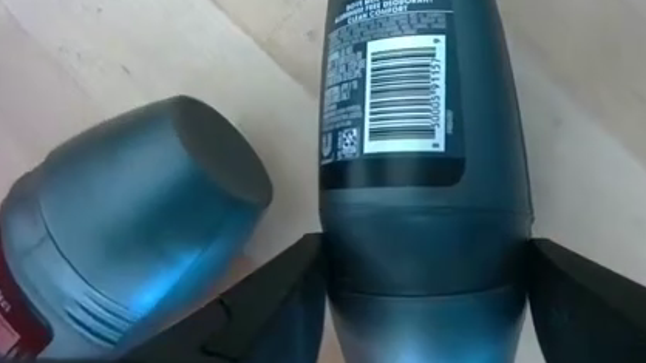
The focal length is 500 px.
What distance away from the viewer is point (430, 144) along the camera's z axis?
0.303ft

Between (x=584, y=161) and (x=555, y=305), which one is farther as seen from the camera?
(x=584, y=161)

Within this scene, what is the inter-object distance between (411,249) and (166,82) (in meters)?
0.101

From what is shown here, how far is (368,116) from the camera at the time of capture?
0.318 feet

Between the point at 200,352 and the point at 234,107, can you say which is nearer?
the point at 200,352

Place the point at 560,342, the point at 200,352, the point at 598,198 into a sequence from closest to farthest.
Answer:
the point at 200,352, the point at 560,342, the point at 598,198

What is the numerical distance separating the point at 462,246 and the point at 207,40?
0.342 ft

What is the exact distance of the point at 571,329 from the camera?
0.081 metres

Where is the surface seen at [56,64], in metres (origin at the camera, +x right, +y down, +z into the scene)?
(-0.083, -0.037, 0.166)

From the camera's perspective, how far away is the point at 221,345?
63 millimetres

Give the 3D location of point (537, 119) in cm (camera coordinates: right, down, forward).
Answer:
(6.1, -1.8, 13.6)

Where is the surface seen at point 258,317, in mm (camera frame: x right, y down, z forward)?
(-9, 19, 70)

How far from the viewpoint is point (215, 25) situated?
0.511ft

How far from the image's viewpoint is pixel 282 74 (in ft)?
0.495

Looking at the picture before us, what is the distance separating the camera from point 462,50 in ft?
0.311

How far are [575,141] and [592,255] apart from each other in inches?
1.27

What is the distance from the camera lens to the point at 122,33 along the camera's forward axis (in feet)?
0.530

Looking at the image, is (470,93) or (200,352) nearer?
(200,352)

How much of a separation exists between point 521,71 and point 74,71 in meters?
0.136

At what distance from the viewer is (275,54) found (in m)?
0.152

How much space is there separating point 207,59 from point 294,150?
39 mm

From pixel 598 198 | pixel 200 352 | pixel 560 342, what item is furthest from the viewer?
pixel 598 198

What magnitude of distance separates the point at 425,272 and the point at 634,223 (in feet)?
0.253
